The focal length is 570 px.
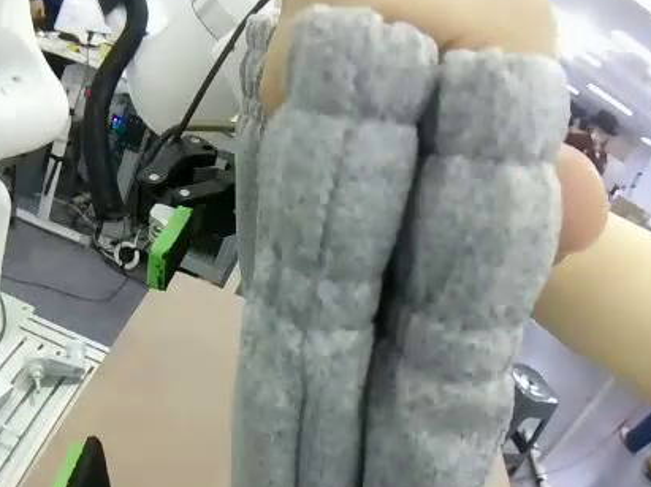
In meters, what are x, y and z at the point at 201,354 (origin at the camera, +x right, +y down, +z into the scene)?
(-0.163, 0.147, 0.735)

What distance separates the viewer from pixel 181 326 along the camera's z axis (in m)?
0.772

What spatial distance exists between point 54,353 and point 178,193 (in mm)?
668

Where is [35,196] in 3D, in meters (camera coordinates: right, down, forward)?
(-1.333, -0.239, 2.418)

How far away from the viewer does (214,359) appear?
737 mm

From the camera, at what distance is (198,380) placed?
68.5 cm

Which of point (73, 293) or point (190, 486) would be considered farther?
point (73, 293)

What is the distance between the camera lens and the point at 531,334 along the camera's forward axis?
12.882ft

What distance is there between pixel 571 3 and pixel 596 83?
1.536 metres

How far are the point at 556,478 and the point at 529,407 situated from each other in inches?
25.16

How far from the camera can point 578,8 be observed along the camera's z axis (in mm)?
4616

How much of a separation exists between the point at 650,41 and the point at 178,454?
5064 mm

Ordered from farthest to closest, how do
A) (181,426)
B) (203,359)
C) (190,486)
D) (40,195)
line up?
(40,195)
(203,359)
(181,426)
(190,486)

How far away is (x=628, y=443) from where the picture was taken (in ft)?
9.923

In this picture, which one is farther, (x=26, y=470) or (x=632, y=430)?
(x=632, y=430)

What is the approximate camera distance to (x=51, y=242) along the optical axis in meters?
2.365

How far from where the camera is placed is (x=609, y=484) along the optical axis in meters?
2.590

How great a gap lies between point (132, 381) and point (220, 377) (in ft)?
0.410

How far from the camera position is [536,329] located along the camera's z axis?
4061 millimetres

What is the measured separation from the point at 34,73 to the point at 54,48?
1.596 m

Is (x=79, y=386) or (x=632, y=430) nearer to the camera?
(x=79, y=386)

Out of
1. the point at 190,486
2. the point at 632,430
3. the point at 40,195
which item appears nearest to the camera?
the point at 190,486

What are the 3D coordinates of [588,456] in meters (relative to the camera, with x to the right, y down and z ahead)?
(1.466, 1.121, 2.763)
